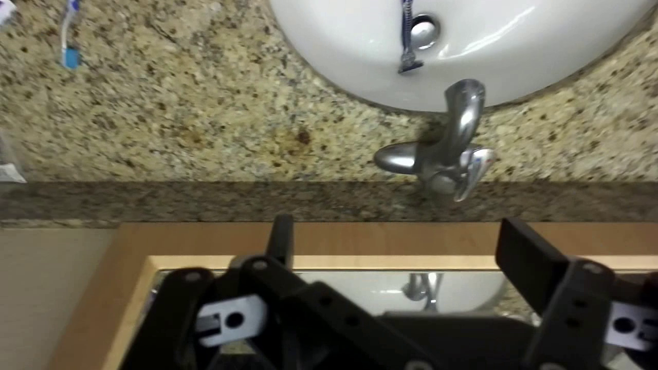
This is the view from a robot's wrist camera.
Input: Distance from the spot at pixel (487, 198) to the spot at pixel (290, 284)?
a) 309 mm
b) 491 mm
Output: b
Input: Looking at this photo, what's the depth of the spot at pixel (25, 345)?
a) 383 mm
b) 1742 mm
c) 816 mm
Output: a
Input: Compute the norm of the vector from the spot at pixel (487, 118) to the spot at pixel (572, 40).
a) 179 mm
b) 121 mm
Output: b
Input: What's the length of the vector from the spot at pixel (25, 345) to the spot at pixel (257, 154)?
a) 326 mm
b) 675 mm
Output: a
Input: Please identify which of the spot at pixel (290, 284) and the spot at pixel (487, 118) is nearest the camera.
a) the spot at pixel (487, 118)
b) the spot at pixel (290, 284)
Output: b
